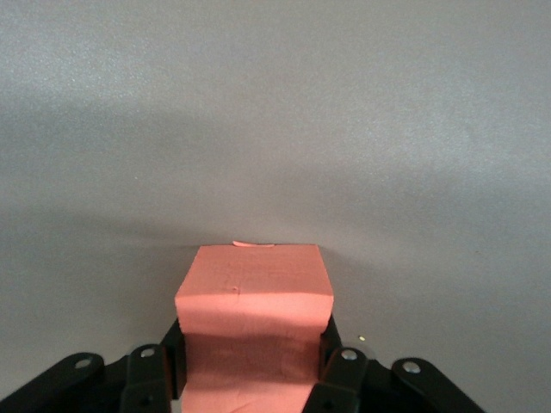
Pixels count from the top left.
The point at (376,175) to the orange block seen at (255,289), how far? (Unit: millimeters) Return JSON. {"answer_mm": 86}
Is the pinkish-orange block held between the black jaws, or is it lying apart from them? Held between the jaws
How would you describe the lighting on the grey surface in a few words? Rather dim and uneven
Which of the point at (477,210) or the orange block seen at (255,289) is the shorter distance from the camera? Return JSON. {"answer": "orange block seen at (255,289)"}
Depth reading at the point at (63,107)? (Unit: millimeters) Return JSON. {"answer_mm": 159}
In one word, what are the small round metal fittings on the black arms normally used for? Fastening
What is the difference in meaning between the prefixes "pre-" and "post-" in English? The prefix "pre-" means before, whereas "post-" means after.
